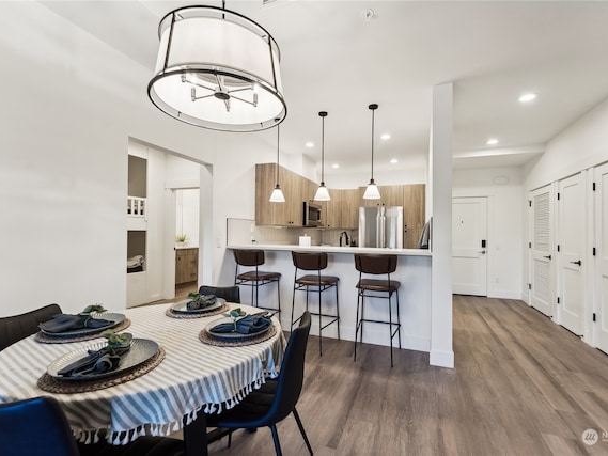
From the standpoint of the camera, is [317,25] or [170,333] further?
[317,25]

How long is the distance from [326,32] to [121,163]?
197 centimetres

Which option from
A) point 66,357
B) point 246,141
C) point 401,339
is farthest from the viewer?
point 246,141

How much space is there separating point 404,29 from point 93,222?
9.05ft

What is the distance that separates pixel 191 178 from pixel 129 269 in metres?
1.78

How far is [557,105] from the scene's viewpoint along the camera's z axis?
9.94 feet

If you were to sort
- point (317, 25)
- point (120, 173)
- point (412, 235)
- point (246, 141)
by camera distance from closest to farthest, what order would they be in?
point (317, 25) < point (120, 173) < point (246, 141) < point (412, 235)

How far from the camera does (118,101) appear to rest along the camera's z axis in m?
2.44

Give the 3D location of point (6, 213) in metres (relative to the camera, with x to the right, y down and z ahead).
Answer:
(-1.81, -0.09, 1.83)

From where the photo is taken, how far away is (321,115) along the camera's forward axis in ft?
11.7

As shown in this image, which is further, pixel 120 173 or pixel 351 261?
pixel 351 261

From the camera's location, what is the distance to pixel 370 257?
2751mm

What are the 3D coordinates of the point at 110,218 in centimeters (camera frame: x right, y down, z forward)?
(-157, -8, 240)

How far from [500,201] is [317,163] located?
3.71 m

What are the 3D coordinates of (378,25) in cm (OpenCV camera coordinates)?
(54, -144, 197)

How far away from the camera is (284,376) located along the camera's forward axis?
1.26 meters

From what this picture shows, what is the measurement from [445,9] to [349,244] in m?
5.07

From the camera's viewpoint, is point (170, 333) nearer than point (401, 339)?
Yes

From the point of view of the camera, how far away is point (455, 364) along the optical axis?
264 centimetres

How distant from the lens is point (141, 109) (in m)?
2.62

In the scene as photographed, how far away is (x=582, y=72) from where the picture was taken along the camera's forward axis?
2395 mm

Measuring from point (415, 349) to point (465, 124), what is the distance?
2.95 meters

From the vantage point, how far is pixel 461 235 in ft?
18.1
